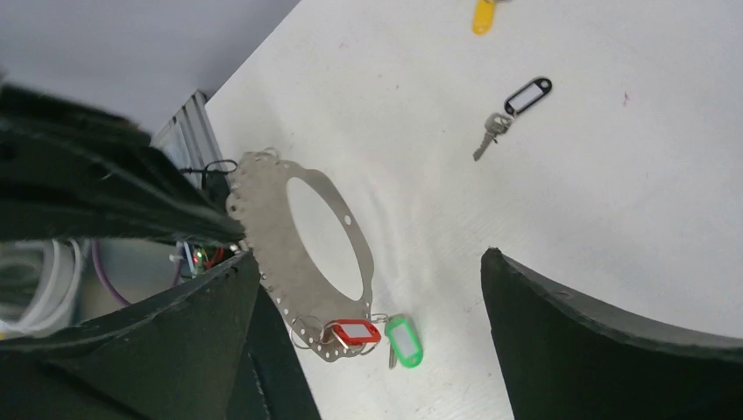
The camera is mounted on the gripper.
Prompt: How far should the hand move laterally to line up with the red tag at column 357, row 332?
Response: Left: 1.0 centimetres.

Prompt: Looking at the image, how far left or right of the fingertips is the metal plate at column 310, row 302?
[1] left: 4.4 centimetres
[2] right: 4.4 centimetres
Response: 1

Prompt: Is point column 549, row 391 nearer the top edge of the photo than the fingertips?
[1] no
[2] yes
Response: 1

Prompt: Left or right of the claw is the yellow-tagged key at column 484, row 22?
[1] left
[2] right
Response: 2

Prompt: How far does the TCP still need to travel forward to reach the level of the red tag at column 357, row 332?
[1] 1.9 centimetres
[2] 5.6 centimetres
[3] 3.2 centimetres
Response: 3

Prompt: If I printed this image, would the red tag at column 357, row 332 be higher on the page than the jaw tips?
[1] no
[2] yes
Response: 1

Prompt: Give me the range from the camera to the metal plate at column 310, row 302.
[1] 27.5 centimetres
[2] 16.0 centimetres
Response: 1

